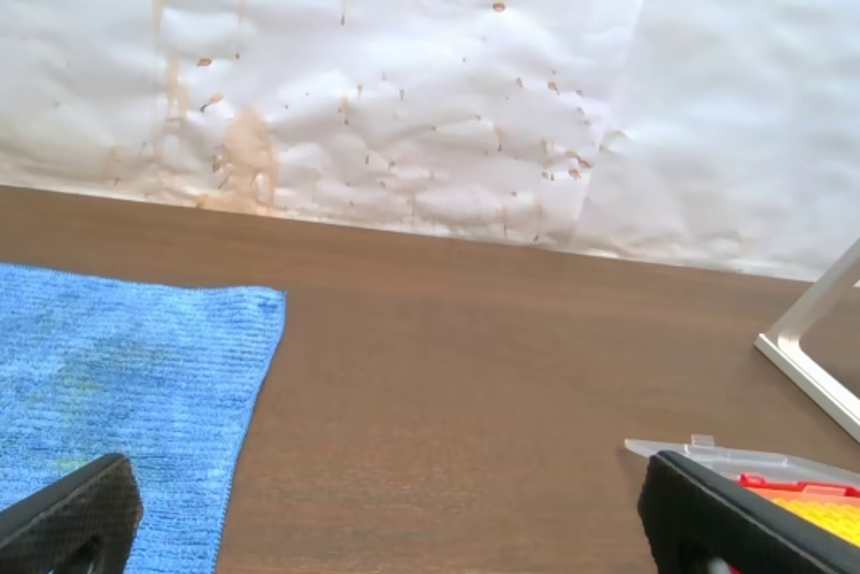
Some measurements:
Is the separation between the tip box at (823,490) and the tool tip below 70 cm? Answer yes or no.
Yes
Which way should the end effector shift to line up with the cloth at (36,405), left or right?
Easy: left.
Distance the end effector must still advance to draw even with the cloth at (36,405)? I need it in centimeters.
Looks like 16.3 cm.
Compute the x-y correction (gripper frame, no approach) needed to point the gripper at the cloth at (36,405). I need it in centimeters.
The gripper should go 21.5 cm left and 12.5 cm down.
